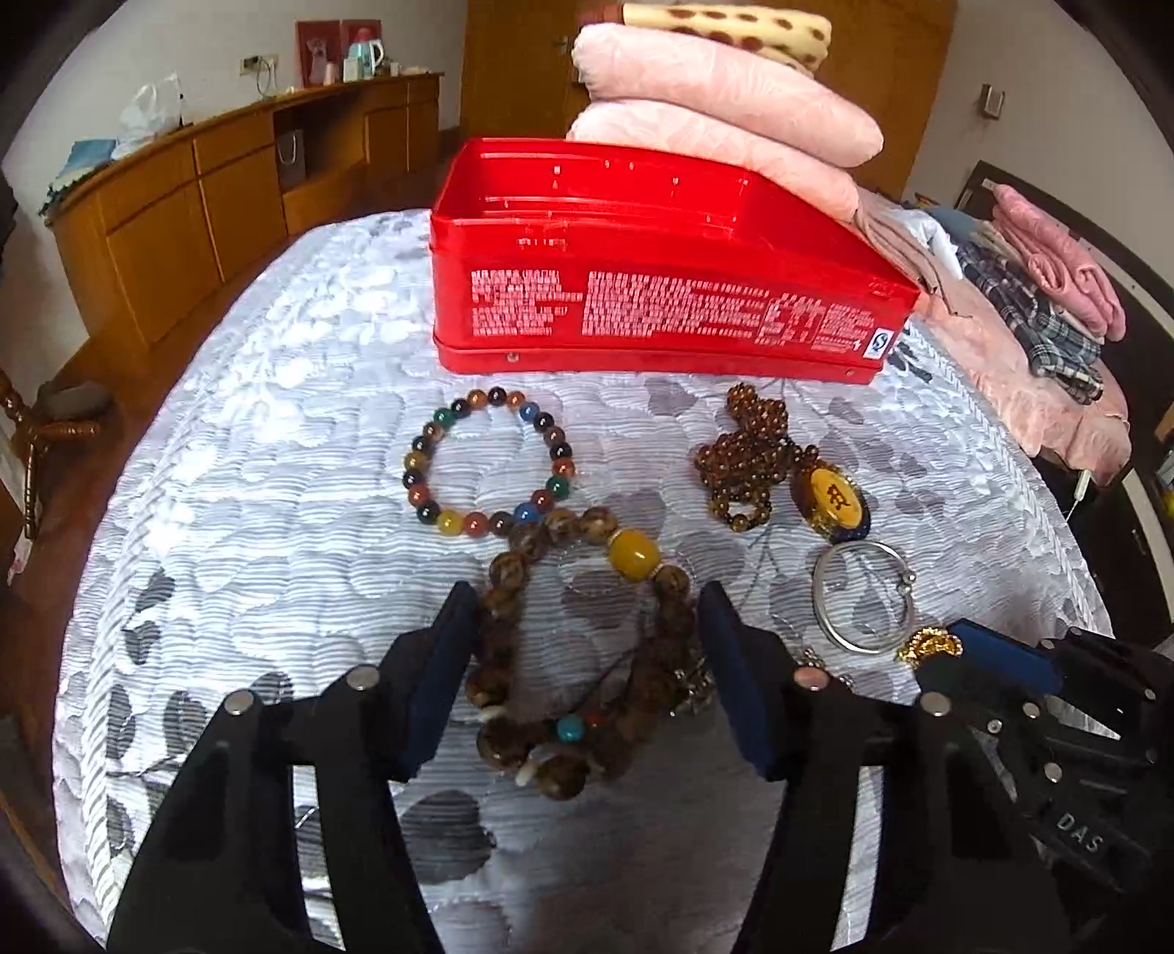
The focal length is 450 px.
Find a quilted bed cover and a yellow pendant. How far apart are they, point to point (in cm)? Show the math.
Quilted bed cover: at (263, 551), depth ≈ 12.1 cm
Yellow pendant: at (633, 555), depth ≈ 13.2 cm
Offset across the image ≈ 12.3 cm
Depth offset = 13.2 - 12.1 = 1.1 cm
Distance = √(offset across the image² + depth offset²) = √(12.3² + 1.1²) = 12.3 cm
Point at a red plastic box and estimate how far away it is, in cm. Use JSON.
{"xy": [577, 256], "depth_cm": 15.1}
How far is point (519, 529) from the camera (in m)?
0.137
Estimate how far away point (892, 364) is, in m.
0.256
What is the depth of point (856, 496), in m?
0.163
